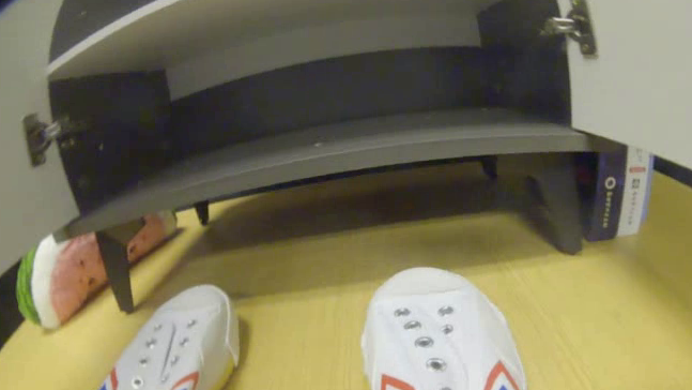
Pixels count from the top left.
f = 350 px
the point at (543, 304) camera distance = 21.3 centimeters
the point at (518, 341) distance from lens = 18.5 centimeters
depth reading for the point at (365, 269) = 30.7 centimeters
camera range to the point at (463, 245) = 31.7 centimeters
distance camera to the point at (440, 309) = 17.7 centimeters
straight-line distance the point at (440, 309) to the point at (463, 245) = 15.5 centimeters
